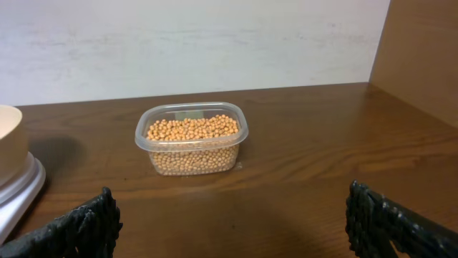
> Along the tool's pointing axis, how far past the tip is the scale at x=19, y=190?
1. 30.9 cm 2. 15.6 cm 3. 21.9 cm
2
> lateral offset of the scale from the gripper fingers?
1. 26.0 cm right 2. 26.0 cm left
2
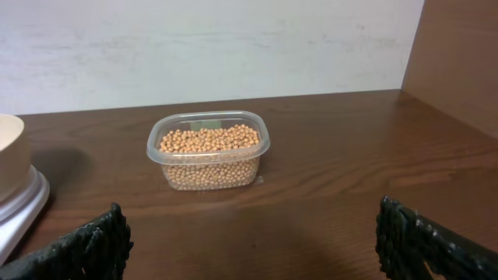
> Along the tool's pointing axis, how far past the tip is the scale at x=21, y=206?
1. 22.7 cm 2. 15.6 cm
2
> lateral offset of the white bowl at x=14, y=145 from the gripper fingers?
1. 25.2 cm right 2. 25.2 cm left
2
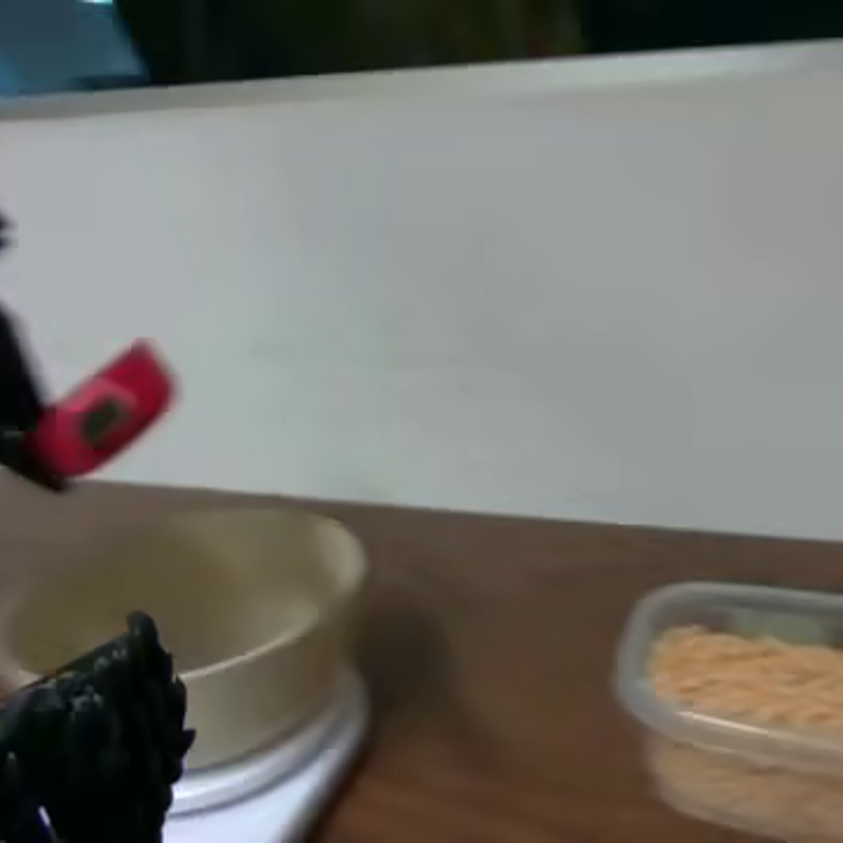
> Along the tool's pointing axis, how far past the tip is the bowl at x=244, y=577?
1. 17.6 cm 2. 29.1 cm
2
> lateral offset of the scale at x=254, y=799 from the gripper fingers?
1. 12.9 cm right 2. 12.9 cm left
2
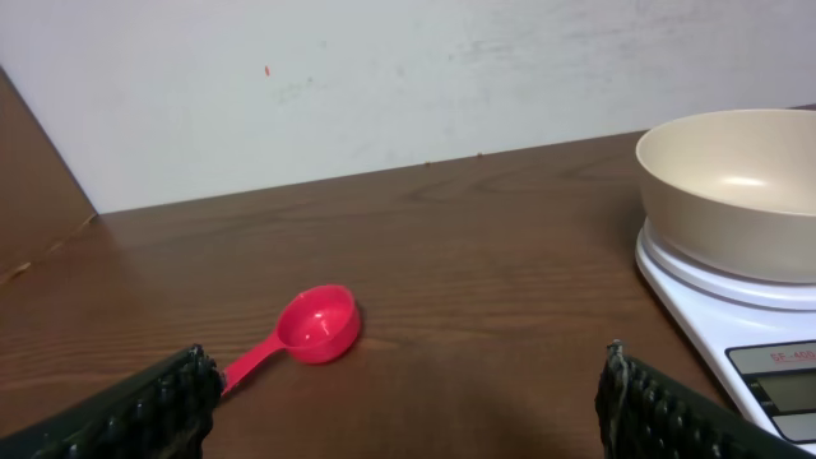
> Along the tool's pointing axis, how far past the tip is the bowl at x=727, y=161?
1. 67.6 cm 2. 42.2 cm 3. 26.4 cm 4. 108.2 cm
3
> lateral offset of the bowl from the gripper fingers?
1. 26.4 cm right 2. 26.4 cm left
1
